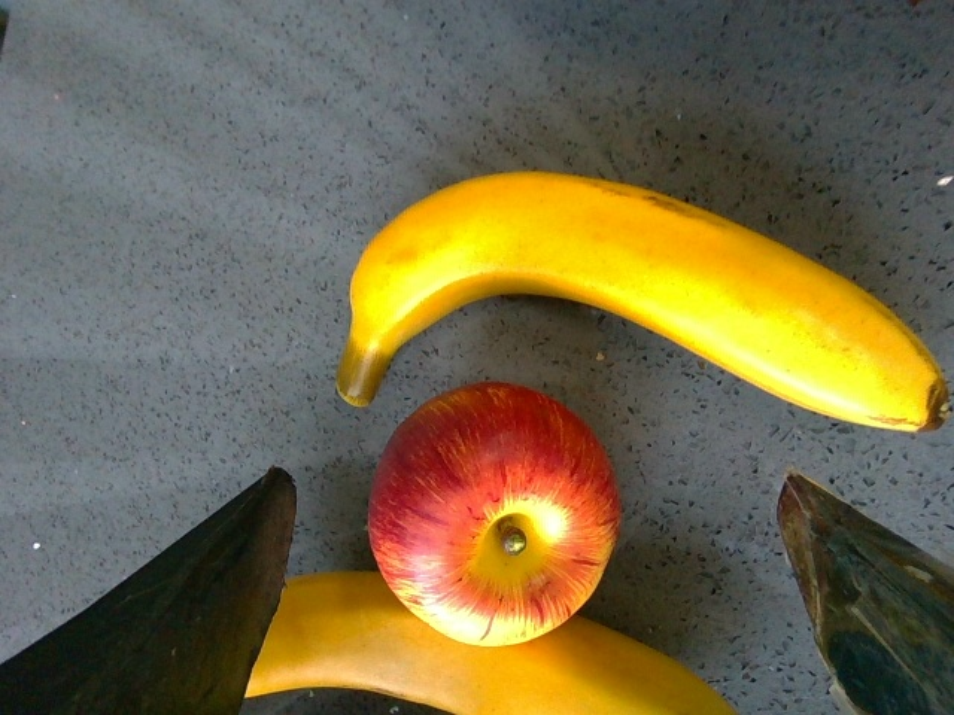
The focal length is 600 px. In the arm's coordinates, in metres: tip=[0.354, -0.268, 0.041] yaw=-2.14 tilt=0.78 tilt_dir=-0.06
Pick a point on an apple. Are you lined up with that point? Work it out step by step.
Apple: pixel (495, 510)
Where the gripper would land, going straight down: (608, 478)
Offset right in the image ≈ -0.025 m
Offset up in the image ≈ -0.009 m
Image right, in the arm's axes = (cos(yaw), sin(yaw)) = (cos(-2.14), sin(-2.14)) = (-0.539, -0.842)
Image up, in the arm's axes = (-sin(yaw), cos(yaw)) = (0.842, -0.539)
Move = offset right × image right + offset up × image up = -0.025 × (-0.539, -0.842) + (-0.009) × (0.842, -0.539) = (0.006, 0.026) m
New position = tip + move = (0.354, -0.268) + (0.006, 0.026) = (0.360, -0.242) m
Length of the move = √(0.006² + 0.026²) = 0.027 m
Lined up (within 0.02 m)? 0.027 ≥ 0.02, so no
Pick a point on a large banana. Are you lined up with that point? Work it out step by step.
Large banana: pixel (631, 252)
Where the gripper would land, going straight down: (608, 478)
Offset right in the image ≈ 0.007 m
Offset up in the image ≈ 0.064 m
Image right, in the arm's axes = (cos(yaw), sin(yaw)) = (cos(-2.14), sin(-2.14)) = (-0.539, -0.842)
Image up, in the arm's axes = (-sin(yaw), cos(yaw)) = (0.842, -0.539)
Move = offset right × image right + offset up × image up = 0.007 × (-0.539, -0.842) + 0.064 × (0.842, -0.539) = (0.050, -0.040) m
New position = tip + move = (0.354, -0.268) + (0.050, -0.040) = (0.404, -0.308) m
Length of the move = √(0.050² + (-0.040)²) = 0.064 m
Lined up (within 0.02 m)? 0.064 ≥ 0.02, so no
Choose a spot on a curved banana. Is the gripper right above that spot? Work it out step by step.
Curved banana: pixel (343, 632)
Where the gripper would land, going straight down: (608, 478)
Offset right in the image ≈ -0.091 m
Offset up in the image ≈ -0.056 m
Image right, in the arm's axes = (cos(yaw), sin(yaw)) = (cos(-2.14), sin(-2.14)) = (-0.539, -0.842)
Image up, in the arm's axes = (-sin(yaw), cos(yaw)) = (0.842, -0.539)
Move = offset right × image right + offset up × image up = -0.091 × (-0.539, -0.842) + (-0.056) × (0.842, -0.539) = (0.002, 0.107) m
New position = tip + move = (0.354, -0.268) + (0.002, 0.107) = (0.356, -0.161) m
Length of the move = √(0.002² + 0.107²) = 0.107 m
Lined up (within 0.02 m)? 0.107 ≥ 0.02, so no
